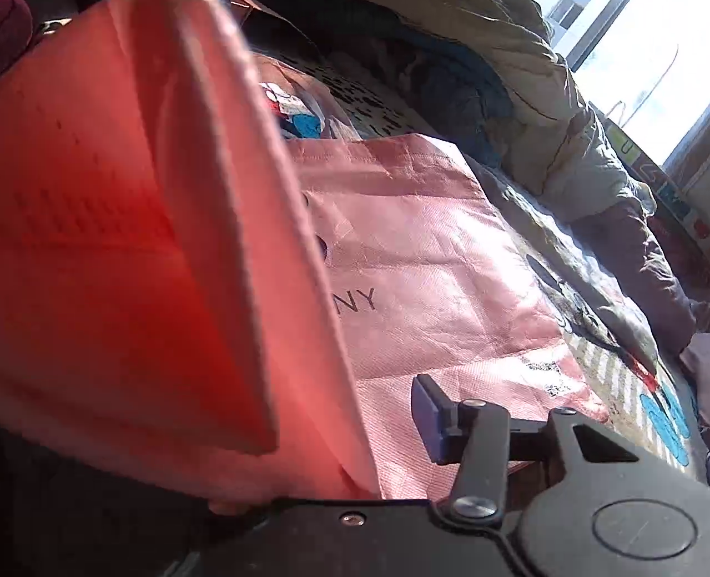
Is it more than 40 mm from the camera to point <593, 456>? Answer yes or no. yes
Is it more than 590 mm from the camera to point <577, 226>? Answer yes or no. yes
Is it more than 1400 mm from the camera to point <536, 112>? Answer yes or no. no
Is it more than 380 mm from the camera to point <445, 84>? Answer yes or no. yes
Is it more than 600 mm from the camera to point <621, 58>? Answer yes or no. yes
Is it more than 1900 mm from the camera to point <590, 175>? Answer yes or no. no
